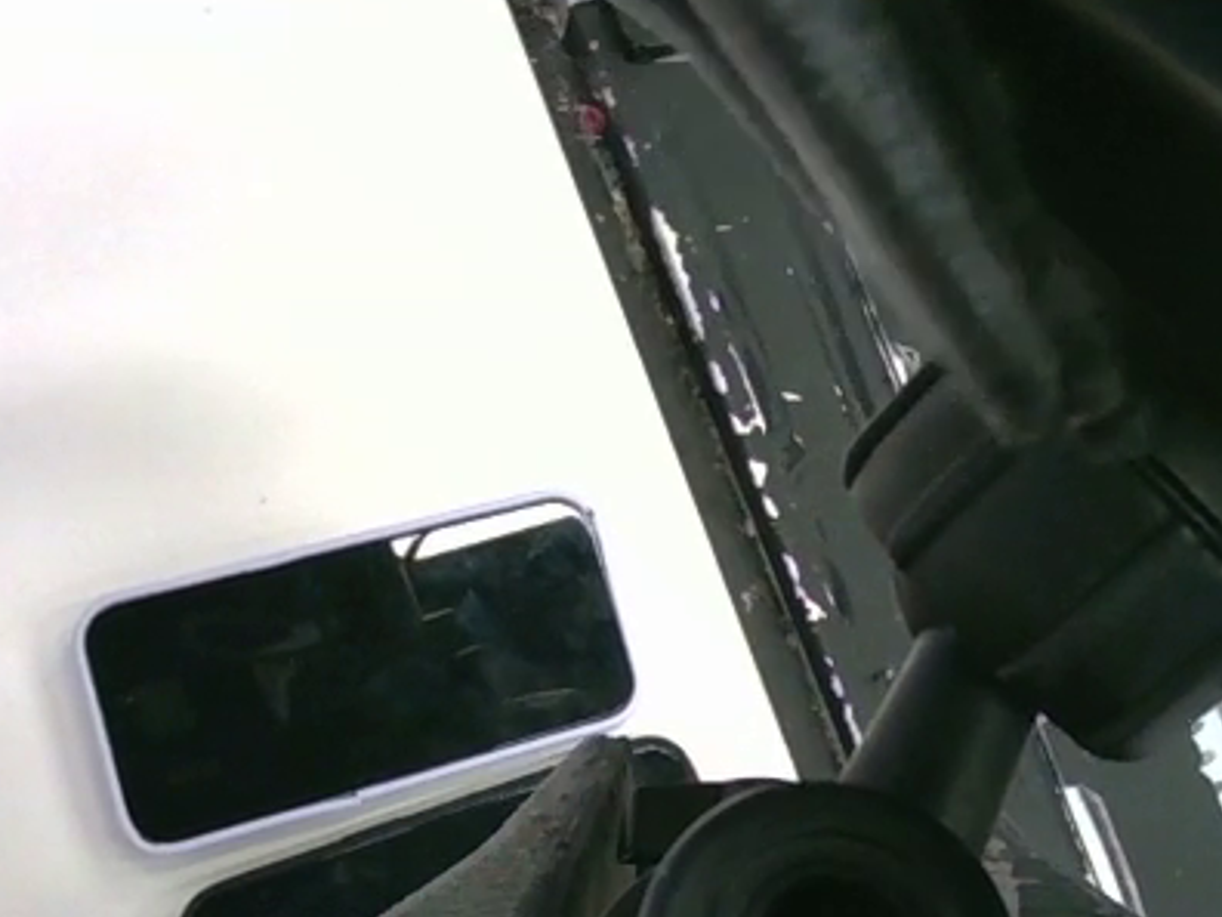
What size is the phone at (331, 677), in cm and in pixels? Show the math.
Actual span ≈ 14.6 cm
Endpoints: (102, 735), (611, 608)
Span in pixels = √((611 - 102)² + (735 - 608)²) = 525 px
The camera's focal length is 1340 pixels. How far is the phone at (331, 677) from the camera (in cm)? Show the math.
Distance from the camera = focal length × actual span / span in pixels = 1340 × 14.6 / 525 = 37.3 cm
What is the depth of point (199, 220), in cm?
40.6
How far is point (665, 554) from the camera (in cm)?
42.3
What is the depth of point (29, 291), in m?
0.39
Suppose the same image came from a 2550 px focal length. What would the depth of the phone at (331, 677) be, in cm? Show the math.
Distance from the camera = focal length × actual span / span in pixels = 2550 × 14.6 / 525 = 70.9 cm
